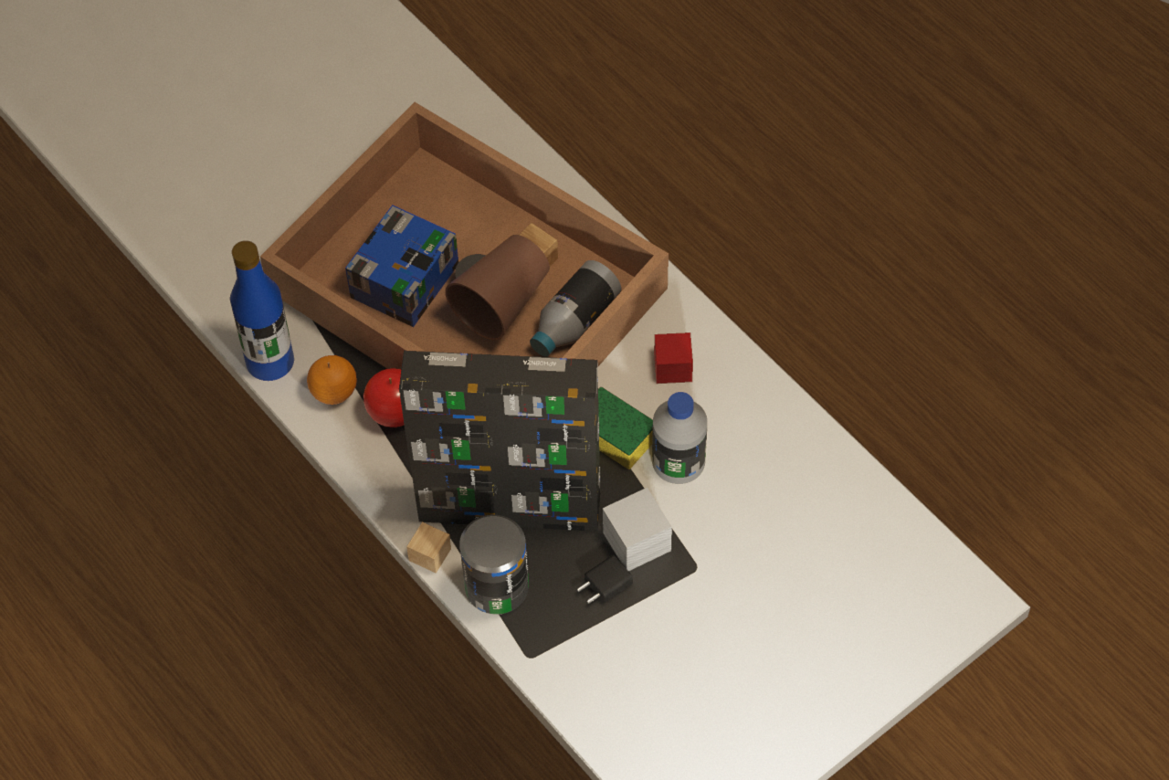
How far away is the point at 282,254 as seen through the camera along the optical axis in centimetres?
296.6

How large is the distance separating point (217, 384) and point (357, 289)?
1.012 metres

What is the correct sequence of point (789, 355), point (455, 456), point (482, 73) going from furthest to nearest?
point (482, 73)
point (789, 355)
point (455, 456)

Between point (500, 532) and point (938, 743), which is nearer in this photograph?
point (500, 532)

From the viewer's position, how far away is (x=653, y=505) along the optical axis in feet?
9.095

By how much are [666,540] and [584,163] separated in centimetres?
149.0

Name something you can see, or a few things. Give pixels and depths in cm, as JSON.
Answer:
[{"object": "sponge", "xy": [622, 429], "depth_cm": 285.0}, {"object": "can", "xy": [494, 563], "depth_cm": 267.6}]

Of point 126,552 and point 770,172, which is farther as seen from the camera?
point 770,172

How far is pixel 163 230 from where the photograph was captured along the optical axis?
306.5 centimetres

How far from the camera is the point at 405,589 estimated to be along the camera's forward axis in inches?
146.47

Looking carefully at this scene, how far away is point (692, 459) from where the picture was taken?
2815 mm

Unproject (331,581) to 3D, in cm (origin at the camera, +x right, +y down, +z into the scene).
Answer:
(-39.3, 29.6, 373.0)

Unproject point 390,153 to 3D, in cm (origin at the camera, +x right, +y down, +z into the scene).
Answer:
(-24.7, -30.0, 306.4)

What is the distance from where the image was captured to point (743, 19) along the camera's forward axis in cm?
432.2

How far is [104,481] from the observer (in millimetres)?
3831

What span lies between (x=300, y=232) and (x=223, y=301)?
0.441 feet

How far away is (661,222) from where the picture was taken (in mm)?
4086

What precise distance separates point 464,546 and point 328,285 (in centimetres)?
48.2
